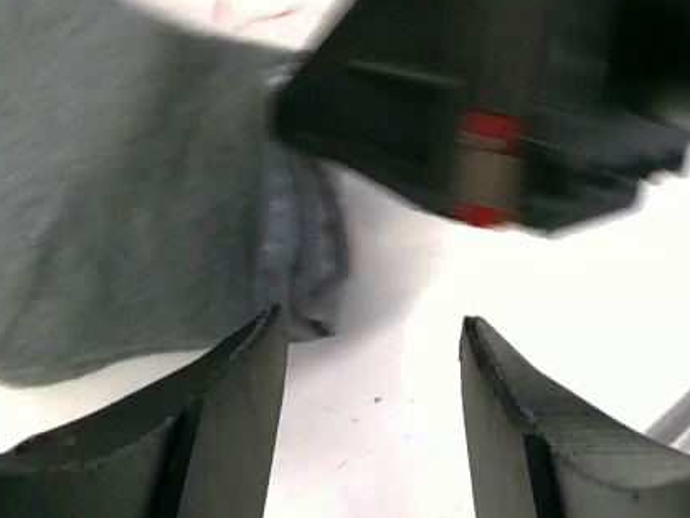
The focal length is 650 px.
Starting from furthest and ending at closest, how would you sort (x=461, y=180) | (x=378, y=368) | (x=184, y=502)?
1. (x=378, y=368)
2. (x=461, y=180)
3. (x=184, y=502)

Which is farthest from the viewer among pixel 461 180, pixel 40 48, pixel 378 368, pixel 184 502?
pixel 378 368

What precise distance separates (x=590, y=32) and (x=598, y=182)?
0.114ft

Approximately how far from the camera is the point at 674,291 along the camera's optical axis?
0.904 feet

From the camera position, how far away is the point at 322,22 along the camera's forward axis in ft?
0.652

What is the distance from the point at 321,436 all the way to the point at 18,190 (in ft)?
0.375

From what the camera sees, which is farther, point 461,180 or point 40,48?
point 40,48

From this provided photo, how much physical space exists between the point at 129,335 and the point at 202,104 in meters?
0.066

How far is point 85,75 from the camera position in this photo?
0.174 m

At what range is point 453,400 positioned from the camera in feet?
0.762

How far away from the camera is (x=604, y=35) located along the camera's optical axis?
92 millimetres

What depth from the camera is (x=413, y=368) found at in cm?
22.4

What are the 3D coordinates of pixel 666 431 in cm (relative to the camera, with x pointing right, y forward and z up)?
(14.5, 28.1, -7.8)

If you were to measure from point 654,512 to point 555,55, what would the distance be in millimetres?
67

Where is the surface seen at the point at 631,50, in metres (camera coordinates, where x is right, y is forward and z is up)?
(0.043, 0.093, 0.031)

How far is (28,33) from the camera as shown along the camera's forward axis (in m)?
0.168

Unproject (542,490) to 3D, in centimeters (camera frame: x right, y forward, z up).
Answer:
(1.8, 5.9, -2.2)

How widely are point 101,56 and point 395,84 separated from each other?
0.087m

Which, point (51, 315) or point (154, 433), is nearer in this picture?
point (154, 433)

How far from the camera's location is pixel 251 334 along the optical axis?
13.0 cm

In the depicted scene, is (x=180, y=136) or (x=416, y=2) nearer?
(x=416, y=2)

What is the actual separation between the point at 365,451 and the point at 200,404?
138 mm

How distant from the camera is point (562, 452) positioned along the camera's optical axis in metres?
0.072
